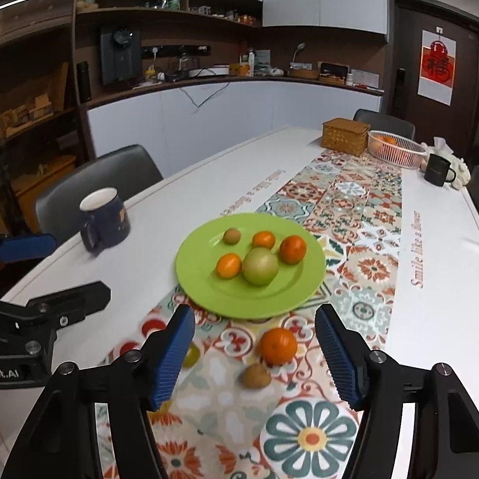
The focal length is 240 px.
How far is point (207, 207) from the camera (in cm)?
50.3
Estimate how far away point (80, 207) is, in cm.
35.4
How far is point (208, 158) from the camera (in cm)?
73.4
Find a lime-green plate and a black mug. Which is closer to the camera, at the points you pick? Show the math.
Lime-green plate: pixel (234, 297), depth ≈ 30.9 cm
Black mug: pixel (437, 169), depth ≈ 63.5 cm
Comparison: 30.9 < 63.5
Closer: lime-green plate
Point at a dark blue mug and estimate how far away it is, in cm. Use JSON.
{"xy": [107, 226], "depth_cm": 37.1}
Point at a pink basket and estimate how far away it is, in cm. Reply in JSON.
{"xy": [406, 154], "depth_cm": 71.4}
